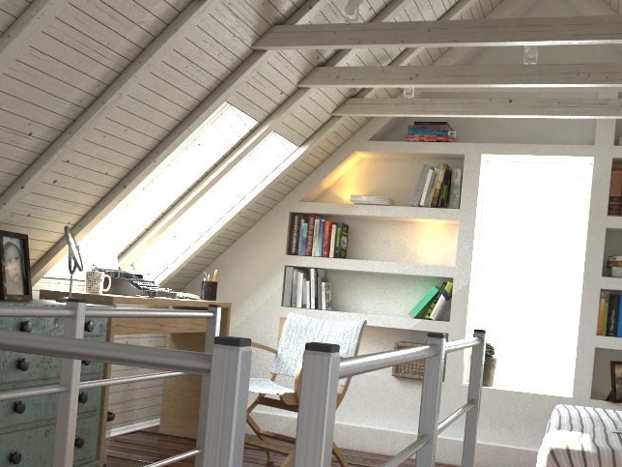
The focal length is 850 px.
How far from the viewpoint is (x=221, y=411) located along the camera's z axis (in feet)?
2.75

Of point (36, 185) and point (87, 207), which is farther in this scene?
point (87, 207)

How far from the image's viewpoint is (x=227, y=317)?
15.8 feet

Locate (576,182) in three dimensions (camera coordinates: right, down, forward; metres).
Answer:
(1.54, -0.29, 5.08)

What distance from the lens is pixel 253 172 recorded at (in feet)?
15.9

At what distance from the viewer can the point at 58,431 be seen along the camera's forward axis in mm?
1836

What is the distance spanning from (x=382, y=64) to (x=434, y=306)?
1.41m

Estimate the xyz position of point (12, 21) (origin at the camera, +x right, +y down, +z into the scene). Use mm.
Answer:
(-881, -621, 2519)

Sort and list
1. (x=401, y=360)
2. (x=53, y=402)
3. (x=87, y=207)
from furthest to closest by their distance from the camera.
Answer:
(x=87, y=207) → (x=53, y=402) → (x=401, y=360)

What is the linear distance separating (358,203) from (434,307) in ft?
2.53

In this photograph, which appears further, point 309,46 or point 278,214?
point 278,214

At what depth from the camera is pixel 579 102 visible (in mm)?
4322

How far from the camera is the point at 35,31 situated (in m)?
2.56

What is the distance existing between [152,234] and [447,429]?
2.03 m

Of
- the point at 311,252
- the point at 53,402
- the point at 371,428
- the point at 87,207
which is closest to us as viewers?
the point at 53,402

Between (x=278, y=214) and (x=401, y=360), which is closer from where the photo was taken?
(x=401, y=360)

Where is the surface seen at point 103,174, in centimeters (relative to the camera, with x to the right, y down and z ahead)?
(-88, -25, 359)

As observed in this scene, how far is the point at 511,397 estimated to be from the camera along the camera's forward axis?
478 centimetres

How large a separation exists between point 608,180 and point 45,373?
3.19 meters

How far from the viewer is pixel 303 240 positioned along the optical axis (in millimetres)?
5262

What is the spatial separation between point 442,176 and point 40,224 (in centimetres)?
243

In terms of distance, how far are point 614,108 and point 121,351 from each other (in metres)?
3.84

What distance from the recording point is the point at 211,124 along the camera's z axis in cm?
425
